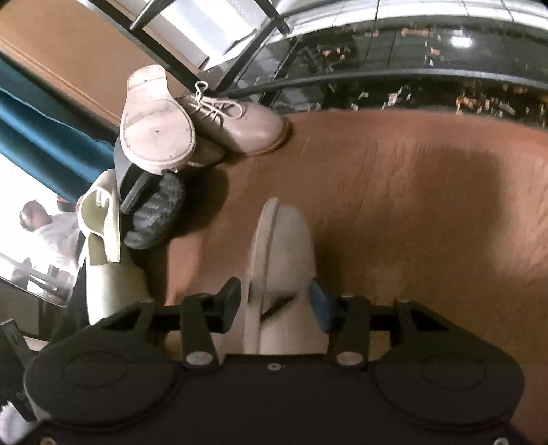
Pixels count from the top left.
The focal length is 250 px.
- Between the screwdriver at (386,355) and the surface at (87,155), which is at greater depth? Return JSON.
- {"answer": null}
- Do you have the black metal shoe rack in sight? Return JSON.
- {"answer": true}
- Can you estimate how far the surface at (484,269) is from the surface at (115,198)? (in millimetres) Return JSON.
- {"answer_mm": 478}
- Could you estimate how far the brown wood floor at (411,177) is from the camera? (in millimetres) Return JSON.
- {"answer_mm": 216}
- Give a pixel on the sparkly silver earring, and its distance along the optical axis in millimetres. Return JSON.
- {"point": null, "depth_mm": null}
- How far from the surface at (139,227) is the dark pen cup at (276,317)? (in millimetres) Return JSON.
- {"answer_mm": null}
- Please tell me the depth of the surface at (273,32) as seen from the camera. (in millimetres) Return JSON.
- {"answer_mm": 507}
